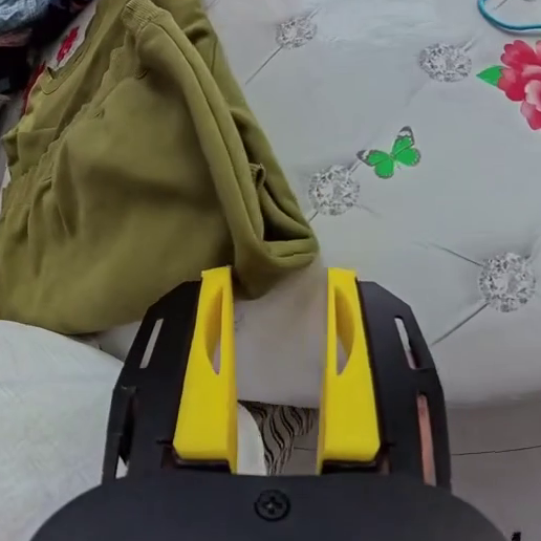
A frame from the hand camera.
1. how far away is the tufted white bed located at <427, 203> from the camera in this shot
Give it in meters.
About 0.154 m
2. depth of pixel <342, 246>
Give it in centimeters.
About 17.6 cm
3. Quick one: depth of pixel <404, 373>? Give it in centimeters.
About 7.3 cm
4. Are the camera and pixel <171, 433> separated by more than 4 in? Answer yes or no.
No
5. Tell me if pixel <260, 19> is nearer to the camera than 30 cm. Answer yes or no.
Yes
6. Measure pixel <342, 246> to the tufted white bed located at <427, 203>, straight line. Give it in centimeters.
About 5.7 cm
